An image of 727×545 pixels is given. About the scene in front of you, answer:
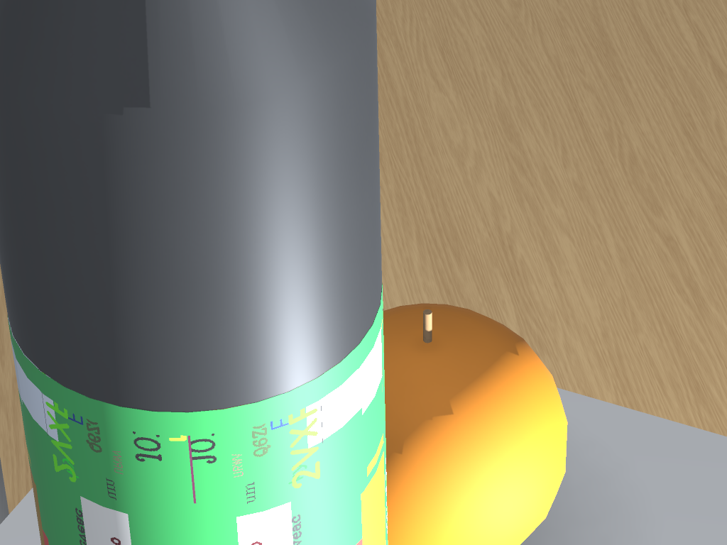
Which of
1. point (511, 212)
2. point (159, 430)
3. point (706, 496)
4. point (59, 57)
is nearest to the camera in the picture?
point (59, 57)

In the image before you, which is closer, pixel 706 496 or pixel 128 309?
pixel 128 309

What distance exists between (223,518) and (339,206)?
82 millimetres

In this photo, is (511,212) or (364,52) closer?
(364,52)

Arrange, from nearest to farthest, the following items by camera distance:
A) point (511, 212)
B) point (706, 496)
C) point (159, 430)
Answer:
point (159, 430), point (706, 496), point (511, 212)

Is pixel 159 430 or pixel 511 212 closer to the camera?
pixel 159 430

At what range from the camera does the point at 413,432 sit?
626mm

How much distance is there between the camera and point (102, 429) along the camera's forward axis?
50.6 cm

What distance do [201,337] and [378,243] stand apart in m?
0.05

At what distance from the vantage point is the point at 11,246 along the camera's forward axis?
0.49 metres

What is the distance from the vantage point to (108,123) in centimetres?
45.3

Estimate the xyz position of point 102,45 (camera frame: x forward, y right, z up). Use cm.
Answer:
(45.0, -5.2, 4.5)

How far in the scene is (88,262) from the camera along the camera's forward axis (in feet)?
1.57

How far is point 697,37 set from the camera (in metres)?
3.24

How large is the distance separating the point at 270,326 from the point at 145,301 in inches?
1.11

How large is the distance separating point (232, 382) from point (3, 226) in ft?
0.20

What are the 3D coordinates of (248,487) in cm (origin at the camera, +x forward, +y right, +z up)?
(51.4, -2.6, -4.9)

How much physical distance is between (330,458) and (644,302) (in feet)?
7.38

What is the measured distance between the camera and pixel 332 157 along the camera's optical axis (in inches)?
18.76

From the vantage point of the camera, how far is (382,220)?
289.5 centimetres

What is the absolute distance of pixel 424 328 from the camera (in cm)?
63.9

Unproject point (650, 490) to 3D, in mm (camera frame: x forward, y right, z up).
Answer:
(702, 89, -67)
